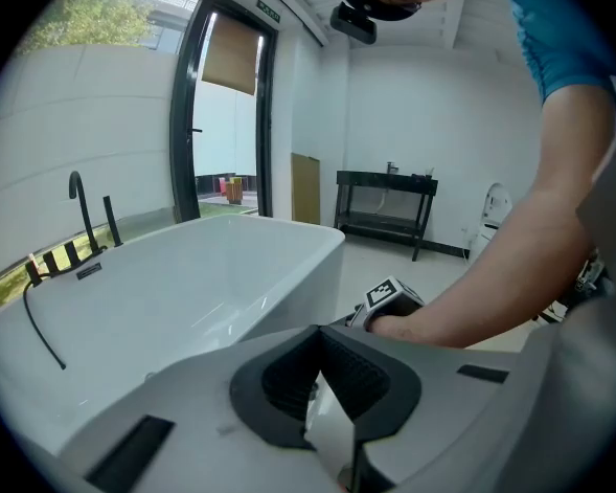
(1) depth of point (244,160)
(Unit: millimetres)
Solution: 1419 mm
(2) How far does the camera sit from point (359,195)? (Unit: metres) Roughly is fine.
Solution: 2.06 m
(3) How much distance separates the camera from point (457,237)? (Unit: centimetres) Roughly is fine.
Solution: 155 cm
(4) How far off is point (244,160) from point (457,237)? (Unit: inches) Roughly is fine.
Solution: 105 in
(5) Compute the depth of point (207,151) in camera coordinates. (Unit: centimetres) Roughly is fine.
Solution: 108 cm
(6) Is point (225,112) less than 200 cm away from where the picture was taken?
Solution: Yep
